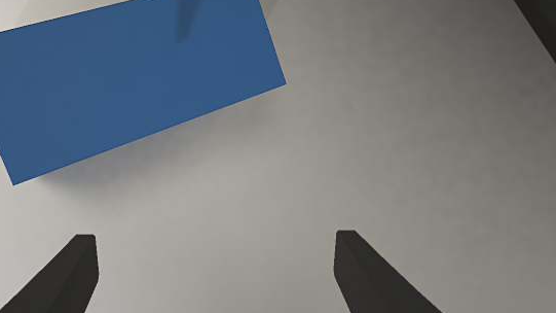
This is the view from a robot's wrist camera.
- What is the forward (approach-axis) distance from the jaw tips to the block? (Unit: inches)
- 3.0 inches.
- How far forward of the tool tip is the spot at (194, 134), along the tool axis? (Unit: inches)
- 6.4 inches.
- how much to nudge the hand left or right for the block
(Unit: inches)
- 1.6 inches to the left.
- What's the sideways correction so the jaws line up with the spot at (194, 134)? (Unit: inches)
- 0.5 inches to the left.
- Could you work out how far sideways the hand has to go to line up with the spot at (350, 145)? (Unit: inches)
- 4.1 inches to the right.
